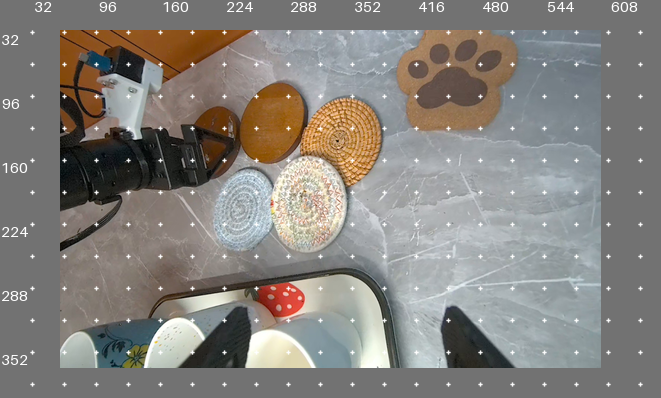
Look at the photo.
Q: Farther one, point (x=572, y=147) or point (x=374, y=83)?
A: point (x=374, y=83)
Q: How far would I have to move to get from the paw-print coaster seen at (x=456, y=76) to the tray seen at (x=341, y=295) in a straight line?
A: 24.8 cm
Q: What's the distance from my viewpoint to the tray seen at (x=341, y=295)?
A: 27.3 cm
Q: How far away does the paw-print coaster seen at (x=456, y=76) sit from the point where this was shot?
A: 24.4 cm
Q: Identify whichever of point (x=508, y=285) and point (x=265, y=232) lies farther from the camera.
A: point (x=265, y=232)
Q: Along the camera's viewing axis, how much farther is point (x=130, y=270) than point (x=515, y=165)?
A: 24.0 cm
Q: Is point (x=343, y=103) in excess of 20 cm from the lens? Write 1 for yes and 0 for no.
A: 1
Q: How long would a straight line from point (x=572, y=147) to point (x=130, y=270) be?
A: 62.0 cm
